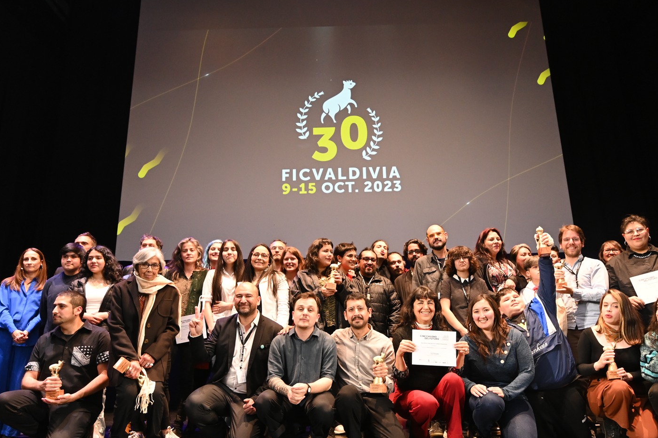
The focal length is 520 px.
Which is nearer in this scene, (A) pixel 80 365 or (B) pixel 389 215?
(A) pixel 80 365

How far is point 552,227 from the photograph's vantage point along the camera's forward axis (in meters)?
6.18

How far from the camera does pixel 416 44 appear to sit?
7.07 m

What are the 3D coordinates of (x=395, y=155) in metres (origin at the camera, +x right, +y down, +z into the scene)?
(0.83, -0.79, 6.53)

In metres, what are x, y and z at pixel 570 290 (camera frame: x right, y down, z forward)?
(1.91, 0.56, 4.03)

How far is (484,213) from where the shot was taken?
629 cm

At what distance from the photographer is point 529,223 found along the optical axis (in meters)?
6.22

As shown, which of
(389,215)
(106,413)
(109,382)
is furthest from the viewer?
(389,215)

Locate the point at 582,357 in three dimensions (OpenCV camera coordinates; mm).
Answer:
(1871, 1021, 3743)

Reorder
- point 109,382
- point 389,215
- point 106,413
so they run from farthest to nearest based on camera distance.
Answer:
1. point 389,215
2. point 106,413
3. point 109,382

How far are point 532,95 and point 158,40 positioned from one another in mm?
5080

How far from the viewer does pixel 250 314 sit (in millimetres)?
3743

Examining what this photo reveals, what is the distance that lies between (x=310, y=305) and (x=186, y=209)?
3445mm

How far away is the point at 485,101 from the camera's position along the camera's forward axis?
683 centimetres

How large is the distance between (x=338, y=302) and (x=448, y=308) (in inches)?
37.2

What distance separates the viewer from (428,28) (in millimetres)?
7148

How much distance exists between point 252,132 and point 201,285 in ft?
9.37

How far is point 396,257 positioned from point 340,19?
3.89 m

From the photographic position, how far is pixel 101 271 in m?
4.35

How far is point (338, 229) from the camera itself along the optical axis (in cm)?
625

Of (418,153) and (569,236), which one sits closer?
(569,236)

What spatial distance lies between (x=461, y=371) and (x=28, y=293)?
3825 millimetres

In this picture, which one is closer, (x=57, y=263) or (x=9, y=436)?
(x=9, y=436)
